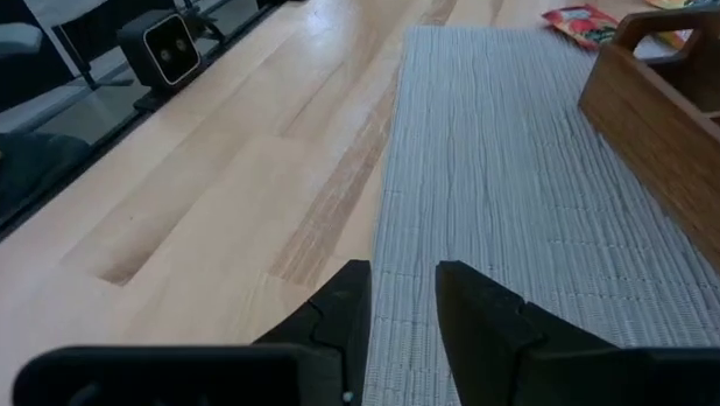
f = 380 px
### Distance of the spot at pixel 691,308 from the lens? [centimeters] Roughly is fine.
17 centimeters

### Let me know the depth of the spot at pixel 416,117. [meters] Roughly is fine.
0.28 meters

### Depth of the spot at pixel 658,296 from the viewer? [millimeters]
176 millimeters

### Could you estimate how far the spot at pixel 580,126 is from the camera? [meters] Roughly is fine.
0.26 meters

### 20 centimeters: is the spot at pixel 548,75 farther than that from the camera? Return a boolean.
true

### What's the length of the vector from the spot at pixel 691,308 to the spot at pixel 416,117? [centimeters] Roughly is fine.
19 centimeters

